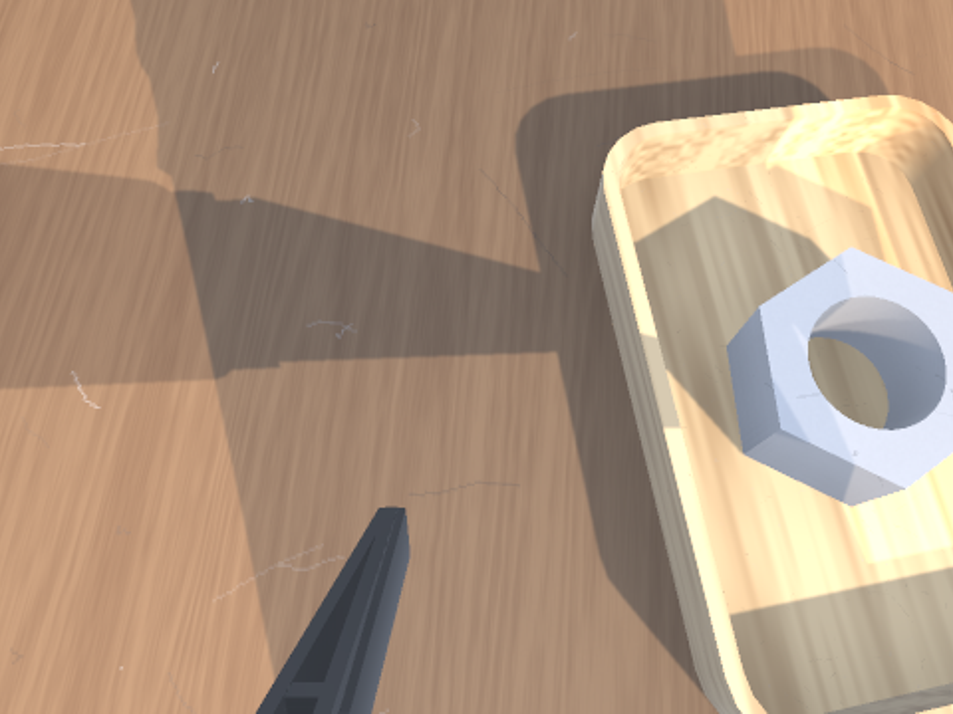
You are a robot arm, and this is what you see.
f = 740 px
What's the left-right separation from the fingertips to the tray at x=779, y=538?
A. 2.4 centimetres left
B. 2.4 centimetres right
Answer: B
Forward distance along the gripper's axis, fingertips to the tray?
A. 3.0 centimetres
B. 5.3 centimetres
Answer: A
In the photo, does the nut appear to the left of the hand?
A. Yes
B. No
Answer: B
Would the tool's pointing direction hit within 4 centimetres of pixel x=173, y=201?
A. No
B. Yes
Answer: A
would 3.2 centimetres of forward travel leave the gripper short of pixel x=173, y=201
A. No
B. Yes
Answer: B
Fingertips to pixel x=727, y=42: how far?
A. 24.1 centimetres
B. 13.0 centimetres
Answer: B
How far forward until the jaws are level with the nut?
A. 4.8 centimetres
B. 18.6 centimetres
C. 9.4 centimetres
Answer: A
